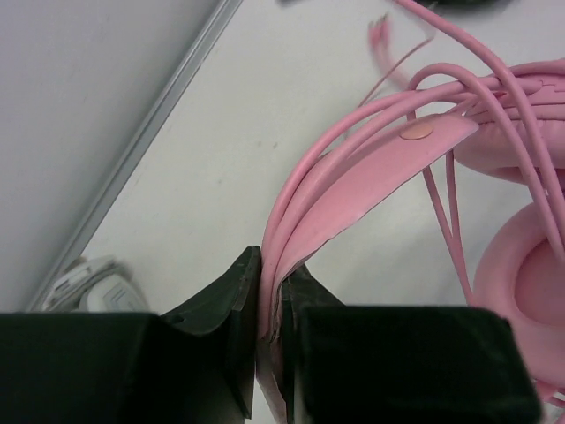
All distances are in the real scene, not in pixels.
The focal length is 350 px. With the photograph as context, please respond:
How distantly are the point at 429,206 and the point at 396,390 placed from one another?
478mm

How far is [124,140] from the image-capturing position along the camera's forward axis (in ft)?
2.144

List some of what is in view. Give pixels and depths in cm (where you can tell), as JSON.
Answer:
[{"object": "earcup", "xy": [521, 291]}, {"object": "headphones", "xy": [371, 177], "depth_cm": 11.3}, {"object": "bench", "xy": [229, 141], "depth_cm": 57.0}]

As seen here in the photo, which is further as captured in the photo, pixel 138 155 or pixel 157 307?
pixel 138 155

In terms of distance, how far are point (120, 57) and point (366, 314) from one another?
0.657m

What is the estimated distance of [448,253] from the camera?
1.487ft

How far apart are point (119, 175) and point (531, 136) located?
66.0 centimetres

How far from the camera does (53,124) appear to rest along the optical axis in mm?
539

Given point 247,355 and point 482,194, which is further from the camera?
point 482,194

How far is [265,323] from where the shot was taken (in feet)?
0.362

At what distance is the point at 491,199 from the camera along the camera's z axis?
44.6cm

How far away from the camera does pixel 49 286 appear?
0.666 m

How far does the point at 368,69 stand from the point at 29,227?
2.071 ft

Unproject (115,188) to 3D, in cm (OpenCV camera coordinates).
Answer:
(-31.5, -5.2, 63.7)

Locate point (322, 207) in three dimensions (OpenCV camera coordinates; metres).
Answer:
(0.013, -0.003, 0.115)

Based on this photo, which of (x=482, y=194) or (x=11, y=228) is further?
(x=11, y=228)

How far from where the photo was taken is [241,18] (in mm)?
595

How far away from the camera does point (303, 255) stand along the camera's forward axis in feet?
0.356
